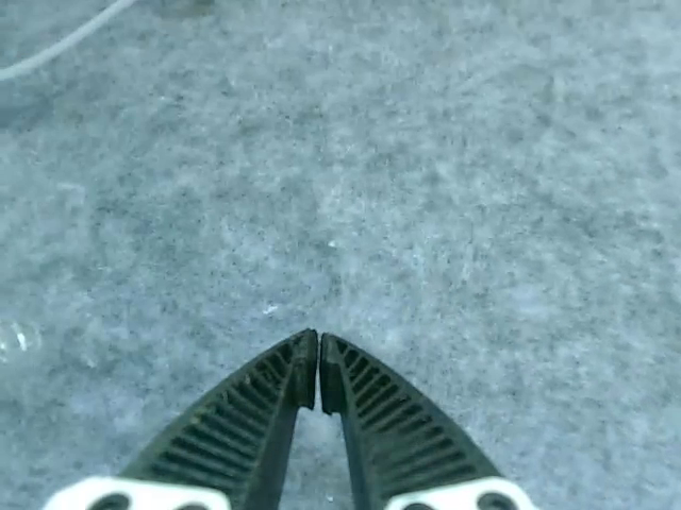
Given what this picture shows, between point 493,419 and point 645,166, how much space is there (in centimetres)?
9.6

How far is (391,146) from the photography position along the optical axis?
16.6cm

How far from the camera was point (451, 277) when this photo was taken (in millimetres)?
152

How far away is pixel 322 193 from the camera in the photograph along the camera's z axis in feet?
0.532

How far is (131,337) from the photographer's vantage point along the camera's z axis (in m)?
0.152

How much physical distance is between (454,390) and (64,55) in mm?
189

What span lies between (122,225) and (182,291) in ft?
0.107

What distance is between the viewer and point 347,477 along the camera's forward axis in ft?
0.449

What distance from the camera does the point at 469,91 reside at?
0.170 meters

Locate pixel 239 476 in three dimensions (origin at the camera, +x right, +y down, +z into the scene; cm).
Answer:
(-1.9, 3.7, 8.0)

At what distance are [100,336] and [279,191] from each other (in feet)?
0.241

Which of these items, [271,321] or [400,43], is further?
[400,43]

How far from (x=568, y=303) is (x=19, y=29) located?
23.0 cm

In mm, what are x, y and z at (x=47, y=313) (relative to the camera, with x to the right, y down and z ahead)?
(-99, 19, 156)

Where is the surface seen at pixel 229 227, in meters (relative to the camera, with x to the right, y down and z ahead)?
(-0.041, -0.009, 0.161)

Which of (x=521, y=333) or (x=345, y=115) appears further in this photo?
(x=345, y=115)

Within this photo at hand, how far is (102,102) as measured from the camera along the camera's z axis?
17.8 centimetres

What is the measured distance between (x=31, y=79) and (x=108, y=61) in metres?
0.030

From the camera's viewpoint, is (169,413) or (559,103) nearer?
(169,413)

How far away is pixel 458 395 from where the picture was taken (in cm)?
14.2

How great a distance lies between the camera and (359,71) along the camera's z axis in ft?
0.575
